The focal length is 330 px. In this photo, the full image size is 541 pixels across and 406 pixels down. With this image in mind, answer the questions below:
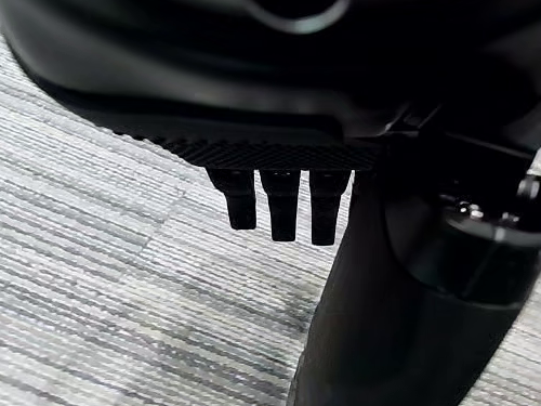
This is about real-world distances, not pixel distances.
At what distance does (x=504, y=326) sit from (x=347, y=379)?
0.111ft

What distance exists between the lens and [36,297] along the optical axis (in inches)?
8.62

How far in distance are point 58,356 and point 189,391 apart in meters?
0.076

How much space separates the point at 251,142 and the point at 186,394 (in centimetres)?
17.8

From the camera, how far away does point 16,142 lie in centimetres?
29.3

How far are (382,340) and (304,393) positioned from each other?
4.0 centimetres

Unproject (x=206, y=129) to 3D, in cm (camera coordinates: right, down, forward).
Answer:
(-1.1, -1.3, 6.3)

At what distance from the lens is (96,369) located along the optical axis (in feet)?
0.642

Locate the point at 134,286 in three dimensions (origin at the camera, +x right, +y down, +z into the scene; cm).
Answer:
(-8.8, 5.5, 22.7)

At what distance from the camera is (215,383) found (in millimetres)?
194

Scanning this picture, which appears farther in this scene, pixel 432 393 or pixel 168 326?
pixel 168 326

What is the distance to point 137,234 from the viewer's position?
0.250 m

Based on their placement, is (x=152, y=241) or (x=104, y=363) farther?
(x=152, y=241)

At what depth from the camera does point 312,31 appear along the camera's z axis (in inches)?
1.77

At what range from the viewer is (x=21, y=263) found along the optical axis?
232 mm

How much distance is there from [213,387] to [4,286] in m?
0.144

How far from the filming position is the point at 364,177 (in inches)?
3.04

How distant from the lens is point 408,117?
0.177ft

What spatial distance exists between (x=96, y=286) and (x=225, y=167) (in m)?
0.179

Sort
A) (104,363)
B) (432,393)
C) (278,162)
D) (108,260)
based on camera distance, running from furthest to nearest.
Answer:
(108,260), (104,363), (278,162), (432,393)

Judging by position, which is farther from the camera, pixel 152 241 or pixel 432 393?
pixel 152 241

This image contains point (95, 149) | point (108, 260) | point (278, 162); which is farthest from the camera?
point (95, 149)

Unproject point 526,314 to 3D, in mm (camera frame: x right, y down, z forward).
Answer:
(200, 87, 229)
